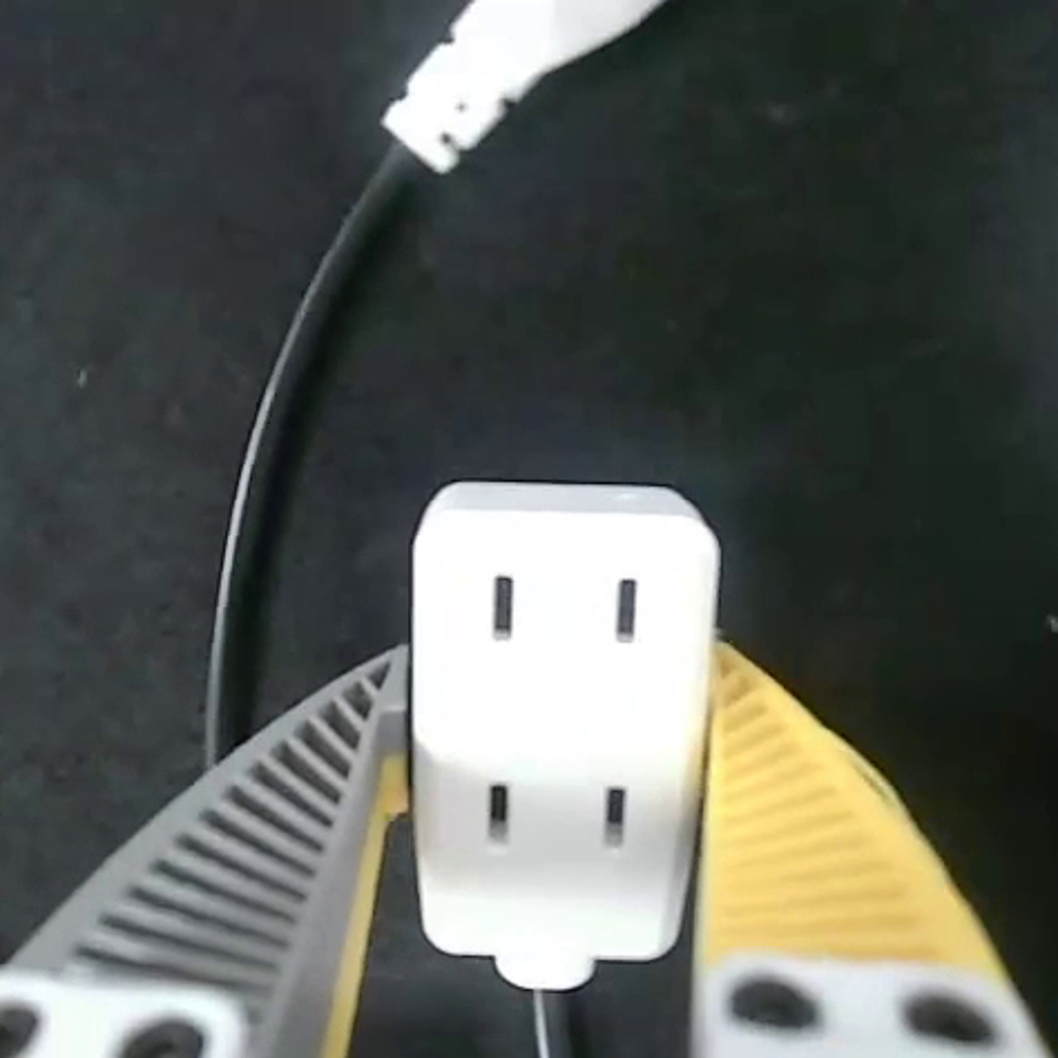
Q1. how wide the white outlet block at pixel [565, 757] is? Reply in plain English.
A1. My estimate is 1.2 inches.

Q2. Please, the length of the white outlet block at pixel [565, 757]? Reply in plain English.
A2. Maybe 2.2 inches.

